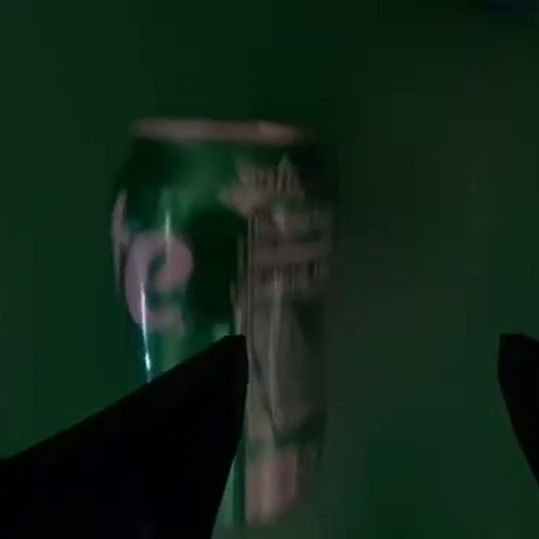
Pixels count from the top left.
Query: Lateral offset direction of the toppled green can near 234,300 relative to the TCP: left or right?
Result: left
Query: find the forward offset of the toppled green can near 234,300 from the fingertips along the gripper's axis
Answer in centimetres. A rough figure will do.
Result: 5
